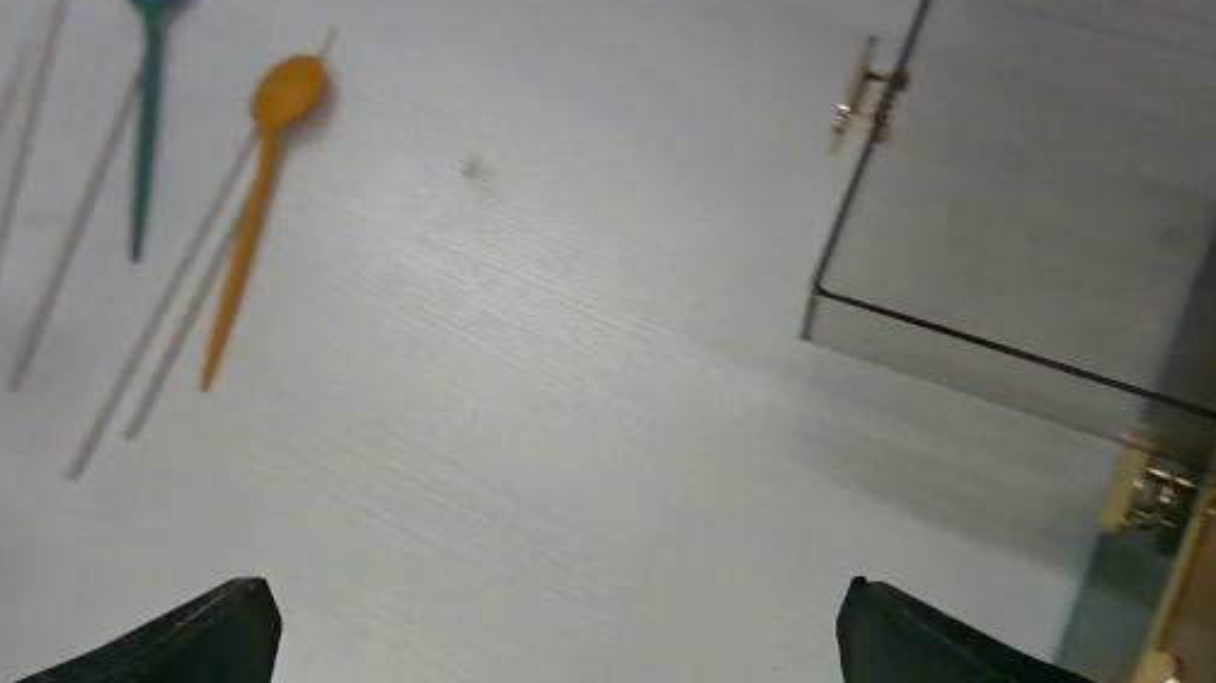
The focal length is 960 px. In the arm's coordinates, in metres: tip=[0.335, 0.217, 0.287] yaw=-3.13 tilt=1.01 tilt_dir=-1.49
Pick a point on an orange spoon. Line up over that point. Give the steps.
Orange spoon: pixel (294, 83)
Spot straight below the gripper: (640, 607)
Error right in the image: about -0.165 m
Error up in the image: about 0.259 m
Image right, in the arm's axes = (cos(yaw), sin(yaw)) = (cos(-3.13), sin(-3.13)) = (-1.000, -0.012)
Image up, in the arm's axes = (-sin(yaw), cos(yaw)) = (0.012, -1.000)
Move = error right * image right + error up * image up = -0.165 * (-1.000, -0.012) + 0.259 * (0.012, -1.000) = (0.168, -0.257) m
Target = tip + move = (0.335, 0.217) + (0.168, -0.257) = (0.503, -0.040) m
Distance to move = sqrt(0.168^2 + (-0.257)^2) = 0.307 m
Already lined up (within 0.02 m)? 0.307 >= 0.02, so no
